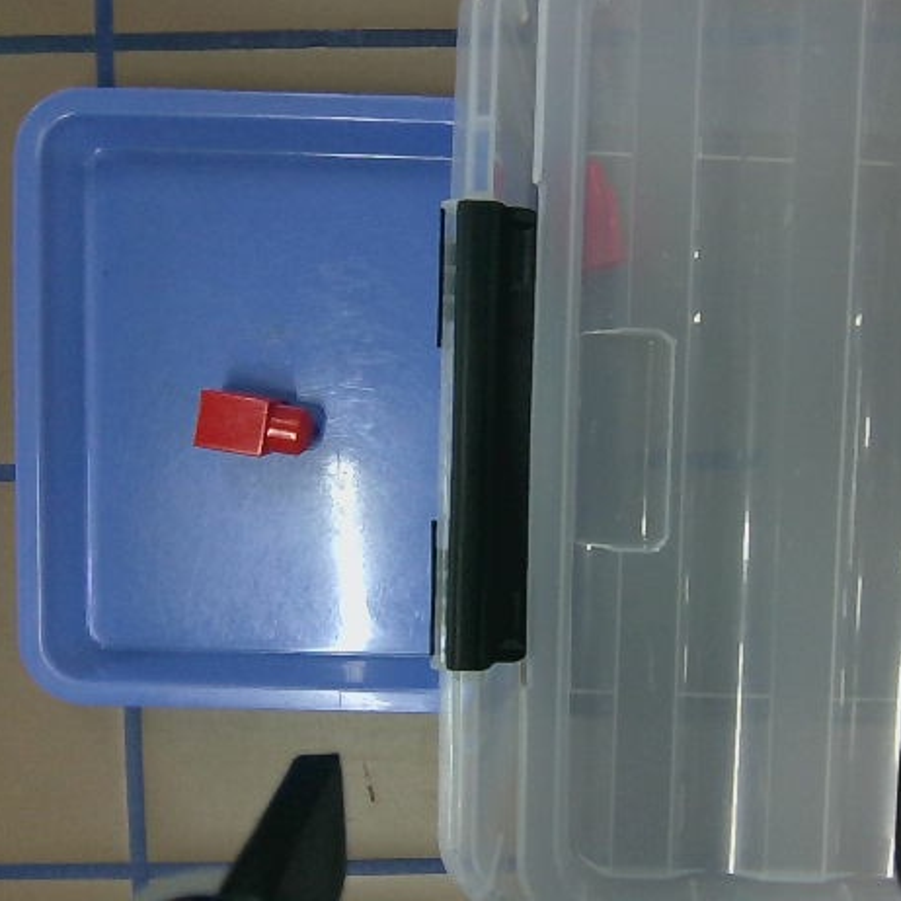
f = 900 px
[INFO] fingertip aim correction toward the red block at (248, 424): left: 17.8 cm and up: 2.9 cm
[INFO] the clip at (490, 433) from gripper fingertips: 19.6 cm
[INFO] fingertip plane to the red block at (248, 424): 33.3 cm
